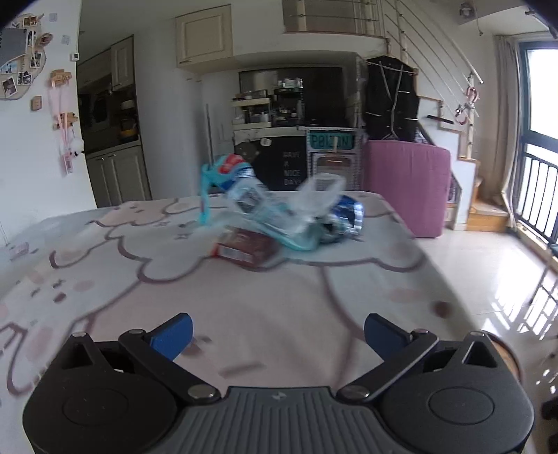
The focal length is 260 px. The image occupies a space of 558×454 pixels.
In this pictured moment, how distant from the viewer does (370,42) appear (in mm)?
1392

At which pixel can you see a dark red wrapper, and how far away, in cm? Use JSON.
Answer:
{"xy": [243, 245], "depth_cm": 36.8}

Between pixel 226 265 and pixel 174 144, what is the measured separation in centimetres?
207.8

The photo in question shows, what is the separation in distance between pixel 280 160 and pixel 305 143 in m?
0.254

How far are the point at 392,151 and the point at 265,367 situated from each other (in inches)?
74.56

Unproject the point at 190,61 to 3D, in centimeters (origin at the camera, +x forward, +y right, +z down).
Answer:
(159.4, -71.9, -156.5)

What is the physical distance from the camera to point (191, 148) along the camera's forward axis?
2.114 metres

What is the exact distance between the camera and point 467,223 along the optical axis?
2.036 meters

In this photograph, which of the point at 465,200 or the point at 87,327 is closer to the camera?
the point at 87,327

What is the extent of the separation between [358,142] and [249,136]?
2.922 ft

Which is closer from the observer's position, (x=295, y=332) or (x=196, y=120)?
(x=295, y=332)

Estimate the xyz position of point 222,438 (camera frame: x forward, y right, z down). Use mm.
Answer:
(48, -13, 42)

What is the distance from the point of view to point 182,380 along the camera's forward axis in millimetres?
67

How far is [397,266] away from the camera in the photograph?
0.335m

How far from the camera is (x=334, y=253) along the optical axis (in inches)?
14.94

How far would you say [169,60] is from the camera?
159.5 centimetres

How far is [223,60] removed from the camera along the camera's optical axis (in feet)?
5.409

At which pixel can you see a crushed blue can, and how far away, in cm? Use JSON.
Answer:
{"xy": [343, 218], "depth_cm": 38.9}

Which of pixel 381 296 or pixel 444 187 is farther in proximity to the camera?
pixel 444 187
